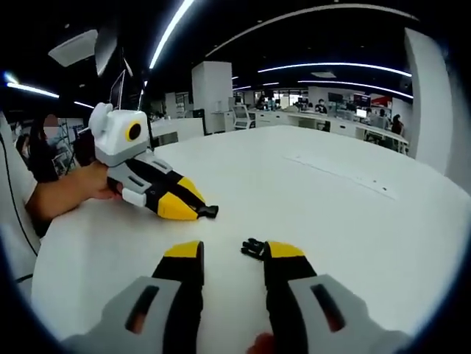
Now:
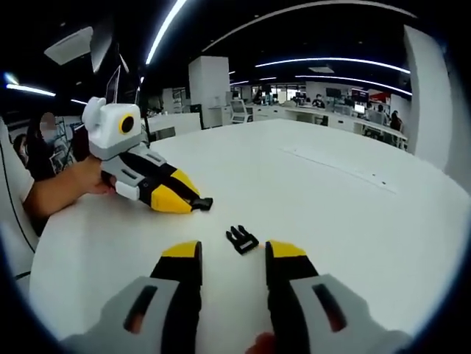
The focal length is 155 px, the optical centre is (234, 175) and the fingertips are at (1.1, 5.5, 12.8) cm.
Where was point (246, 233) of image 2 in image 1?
[259, 243]
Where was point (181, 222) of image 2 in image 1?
[187, 229]
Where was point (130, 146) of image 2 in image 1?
[136, 153]
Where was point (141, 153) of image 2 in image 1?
[148, 160]
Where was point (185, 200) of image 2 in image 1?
[191, 208]
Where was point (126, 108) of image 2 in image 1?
[133, 115]
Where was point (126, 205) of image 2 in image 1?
[131, 210]
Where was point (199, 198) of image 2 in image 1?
[204, 205]
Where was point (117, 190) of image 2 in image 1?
[123, 197]
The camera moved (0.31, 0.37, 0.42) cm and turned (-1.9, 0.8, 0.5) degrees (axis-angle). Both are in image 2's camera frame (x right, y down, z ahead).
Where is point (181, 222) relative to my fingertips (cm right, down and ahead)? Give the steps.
In image 1: (187, 229)
Lens distortion: small
With the camera's turn undone = (187, 229) rotated by (1.9, -0.8, -0.5) degrees = (186, 224)
Disparity in x = 186 - 181 = 5 px, too small to triangulate
Estimated depth ~ 16.7 cm
Right of the camera ~ -6.2 cm
Down from the camera ~ 5.5 cm
Offset = (right, down, depth) - fingertips = (-6.2, 5.5, 16.7) - (1.1, 5.5, 12.8) = (-7.3, 0.0, 3.9) cm
Between the fingers? no
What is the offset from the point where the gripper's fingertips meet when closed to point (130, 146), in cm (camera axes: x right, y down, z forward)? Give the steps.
In image 1: (136, 153)
Lens distortion: too large to triangulate
Estimated depth ~ 18.9 cm
Right of the camera ~ -15.4 cm
Down from the camera ~ -4.2 cm
Offset = (right, down, depth) - fingertips = (-15.4, -4.2, 18.9) - (1.1, 5.5, 12.8) = (-16.5, -9.7, 6.1) cm
Between the fingers? no
